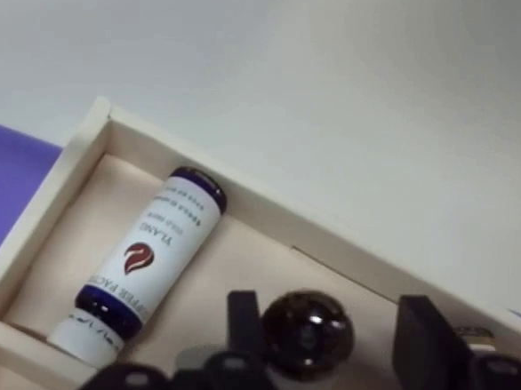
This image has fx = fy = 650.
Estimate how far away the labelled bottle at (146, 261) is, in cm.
22.3
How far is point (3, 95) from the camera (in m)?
0.250
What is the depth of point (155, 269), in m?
0.215
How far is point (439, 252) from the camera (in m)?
0.278
